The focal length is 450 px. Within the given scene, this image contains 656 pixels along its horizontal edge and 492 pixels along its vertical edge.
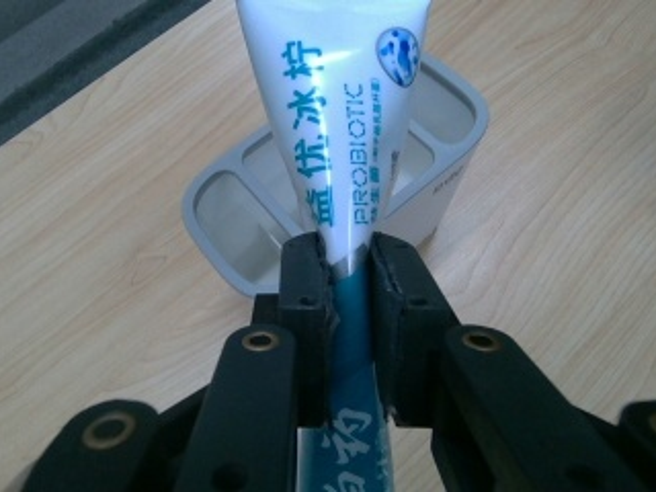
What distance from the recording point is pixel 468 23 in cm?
38.5

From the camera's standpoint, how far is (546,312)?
11.47 inches

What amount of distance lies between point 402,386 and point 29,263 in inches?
13.40

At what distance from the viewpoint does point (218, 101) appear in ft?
1.21

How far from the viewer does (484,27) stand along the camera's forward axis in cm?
38.2

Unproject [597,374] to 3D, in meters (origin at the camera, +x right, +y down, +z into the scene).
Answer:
(0.161, 0.077, 0.276)

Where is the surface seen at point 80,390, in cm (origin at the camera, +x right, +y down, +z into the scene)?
(-16.5, 9.7, 28.6)

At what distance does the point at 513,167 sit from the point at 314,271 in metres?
0.29

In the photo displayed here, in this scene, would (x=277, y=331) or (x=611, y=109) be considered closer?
(x=277, y=331)

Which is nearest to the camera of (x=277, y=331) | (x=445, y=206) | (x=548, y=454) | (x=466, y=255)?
(x=548, y=454)

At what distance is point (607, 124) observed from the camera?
0.34 m

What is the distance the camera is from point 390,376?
8.3cm

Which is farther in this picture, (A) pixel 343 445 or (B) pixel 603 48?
(B) pixel 603 48

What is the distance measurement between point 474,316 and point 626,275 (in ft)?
0.33

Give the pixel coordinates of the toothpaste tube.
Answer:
[339, 124]

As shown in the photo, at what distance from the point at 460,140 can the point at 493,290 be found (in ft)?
0.37

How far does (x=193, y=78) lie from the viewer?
0.38 m

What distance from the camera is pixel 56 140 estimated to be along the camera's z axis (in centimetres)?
36.3
